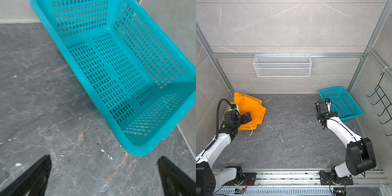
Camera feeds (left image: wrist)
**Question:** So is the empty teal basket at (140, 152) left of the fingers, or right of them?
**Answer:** right

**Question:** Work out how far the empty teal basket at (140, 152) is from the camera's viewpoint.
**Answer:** approximately 0.161 m

